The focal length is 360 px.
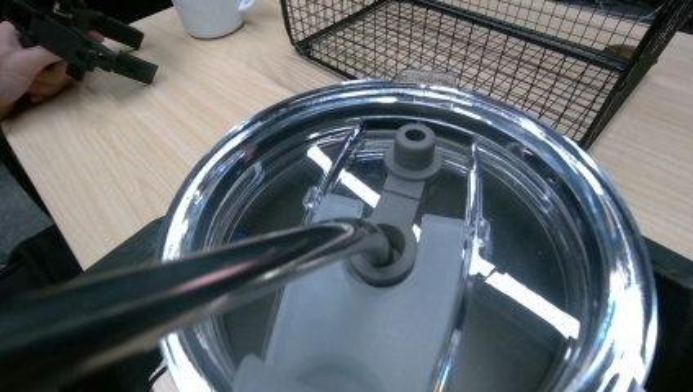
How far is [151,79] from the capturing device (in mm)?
394

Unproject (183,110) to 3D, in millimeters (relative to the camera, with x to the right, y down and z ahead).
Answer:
(-168, -91, 368)

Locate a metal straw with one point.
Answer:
(188, 276)

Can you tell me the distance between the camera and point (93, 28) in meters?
0.41

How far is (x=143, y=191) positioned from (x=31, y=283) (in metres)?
0.13

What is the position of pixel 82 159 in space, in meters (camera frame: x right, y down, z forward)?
(-0.246, -0.036, 0.330)

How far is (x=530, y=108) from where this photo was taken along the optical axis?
1.085 feet

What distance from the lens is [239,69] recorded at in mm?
407

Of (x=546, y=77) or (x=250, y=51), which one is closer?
(x=546, y=77)

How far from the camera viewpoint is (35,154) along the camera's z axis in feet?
1.11

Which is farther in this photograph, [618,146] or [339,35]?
[339,35]

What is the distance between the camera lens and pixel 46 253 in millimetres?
320

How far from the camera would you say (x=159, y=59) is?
1.431 feet

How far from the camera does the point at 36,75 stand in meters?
0.37

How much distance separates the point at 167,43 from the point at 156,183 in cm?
25.6

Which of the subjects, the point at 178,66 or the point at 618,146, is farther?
the point at 178,66

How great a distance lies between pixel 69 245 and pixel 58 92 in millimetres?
238

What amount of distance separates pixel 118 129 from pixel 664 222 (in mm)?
475
